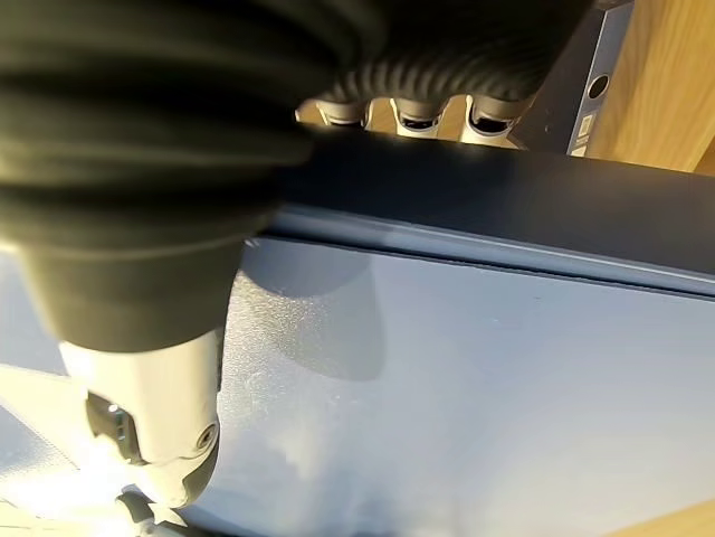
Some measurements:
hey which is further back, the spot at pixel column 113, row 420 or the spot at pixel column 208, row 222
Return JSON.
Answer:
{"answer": "spot at pixel column 113, row 420"}
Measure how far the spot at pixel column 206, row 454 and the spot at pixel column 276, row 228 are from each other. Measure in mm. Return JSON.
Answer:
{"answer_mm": 66}
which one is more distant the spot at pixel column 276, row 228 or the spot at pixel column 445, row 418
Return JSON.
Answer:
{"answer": "spot at pixel column 445, row 418"}
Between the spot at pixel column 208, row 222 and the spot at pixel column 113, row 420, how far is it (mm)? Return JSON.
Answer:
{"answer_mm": 53}
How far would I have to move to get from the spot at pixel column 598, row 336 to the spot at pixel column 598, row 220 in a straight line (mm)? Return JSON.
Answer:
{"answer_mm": 28}
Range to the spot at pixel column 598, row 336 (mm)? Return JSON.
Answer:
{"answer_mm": 86}
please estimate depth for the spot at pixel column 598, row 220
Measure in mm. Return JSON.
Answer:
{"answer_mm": 79}
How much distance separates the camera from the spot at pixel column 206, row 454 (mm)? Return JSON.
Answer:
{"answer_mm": 98}
